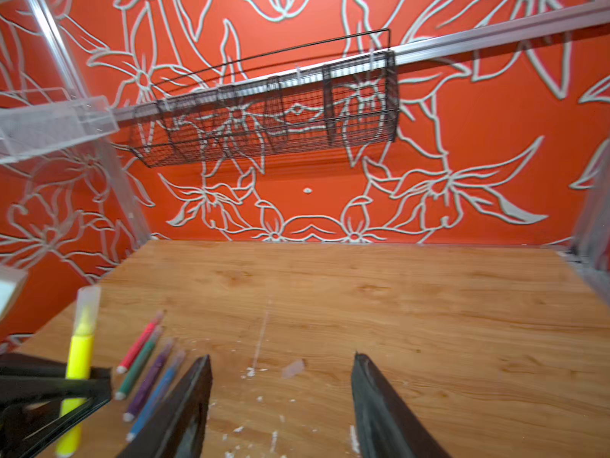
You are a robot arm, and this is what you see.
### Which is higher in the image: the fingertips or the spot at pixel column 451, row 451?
The fingertips are higher in the image.

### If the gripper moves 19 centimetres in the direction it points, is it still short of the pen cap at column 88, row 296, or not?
Nope

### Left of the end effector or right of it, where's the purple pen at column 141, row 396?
Left, I think.

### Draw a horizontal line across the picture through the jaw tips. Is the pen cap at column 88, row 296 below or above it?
The pen cap at column 88, row 296 appears above the jaw tips in the picture.

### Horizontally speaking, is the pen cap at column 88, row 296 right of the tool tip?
Nope

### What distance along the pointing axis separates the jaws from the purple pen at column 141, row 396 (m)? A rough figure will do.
Approximately 0.19 metres.

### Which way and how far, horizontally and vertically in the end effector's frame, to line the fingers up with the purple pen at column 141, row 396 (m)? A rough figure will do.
Move 0.22 metres left and 0.33 metres down.

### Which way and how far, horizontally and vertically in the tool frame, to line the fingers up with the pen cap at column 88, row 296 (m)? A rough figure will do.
Shift 0.16 metres left and 0.06 metres down.

